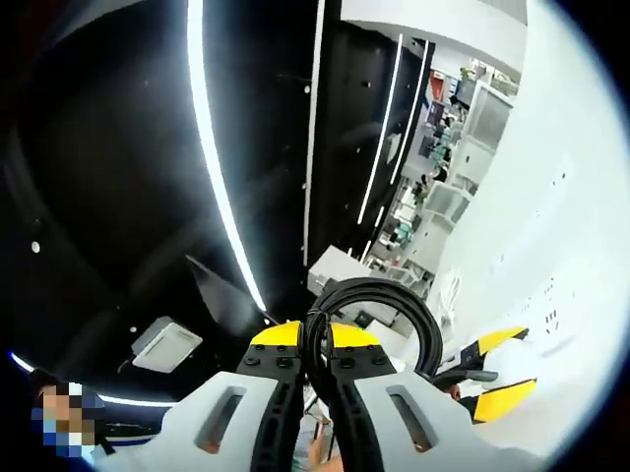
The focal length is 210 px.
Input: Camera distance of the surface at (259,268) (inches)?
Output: 136.7in.
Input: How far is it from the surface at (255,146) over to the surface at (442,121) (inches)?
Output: 157.4in.
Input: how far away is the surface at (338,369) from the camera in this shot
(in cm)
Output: 6.7cm.
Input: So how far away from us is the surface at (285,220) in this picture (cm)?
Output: 335.2cm.
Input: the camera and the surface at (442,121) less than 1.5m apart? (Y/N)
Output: N.
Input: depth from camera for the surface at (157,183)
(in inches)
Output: 60.4in.
